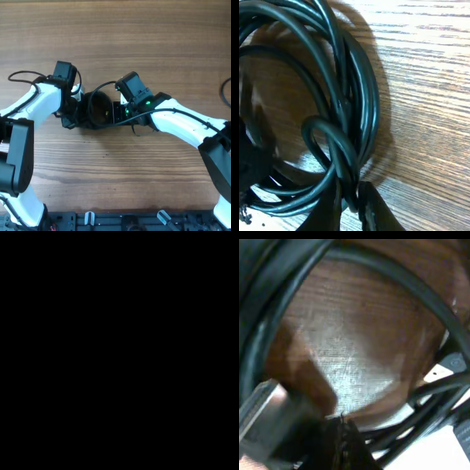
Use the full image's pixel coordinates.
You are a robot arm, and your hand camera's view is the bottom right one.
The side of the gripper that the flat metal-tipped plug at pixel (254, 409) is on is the left.
